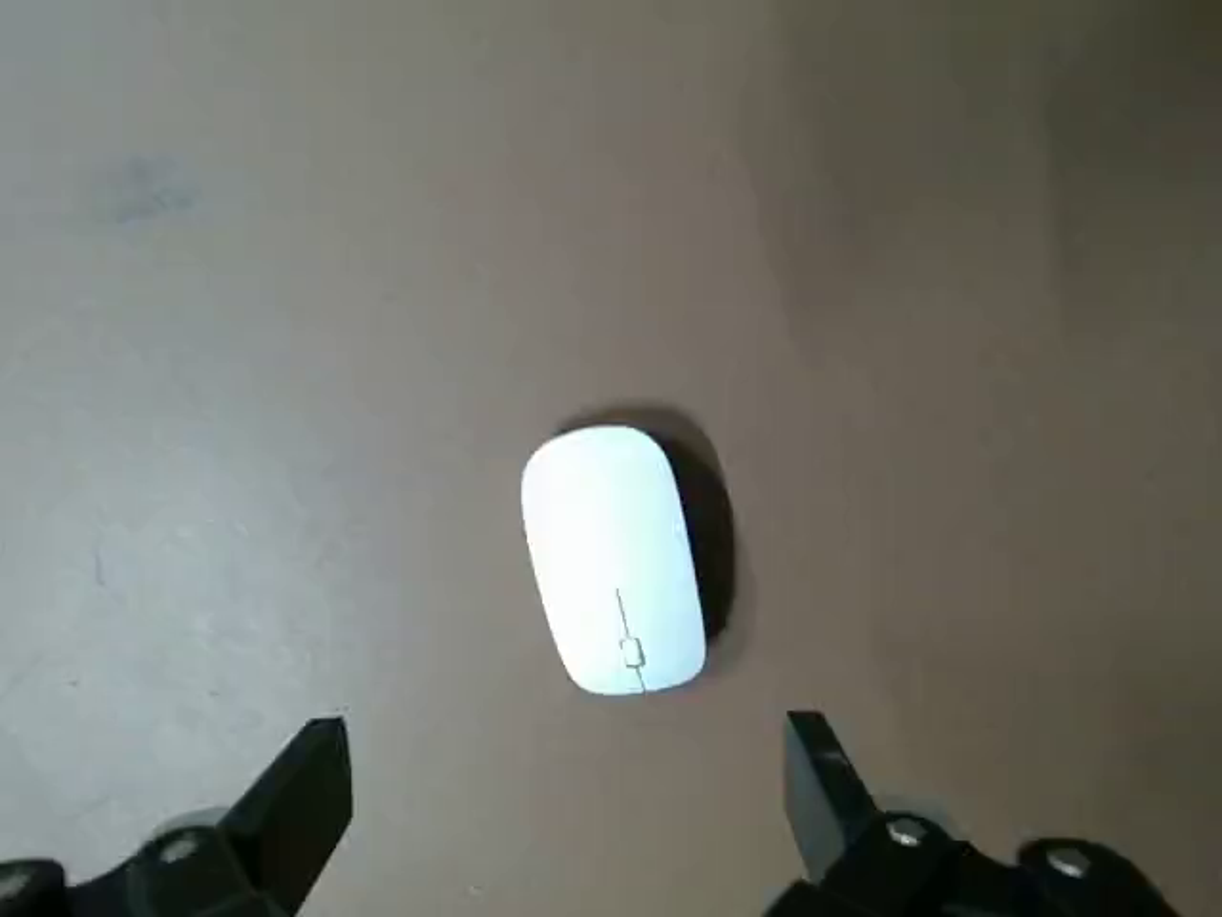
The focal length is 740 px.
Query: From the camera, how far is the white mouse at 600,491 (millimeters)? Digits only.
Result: 264
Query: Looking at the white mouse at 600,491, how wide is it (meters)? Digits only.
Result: 0.057
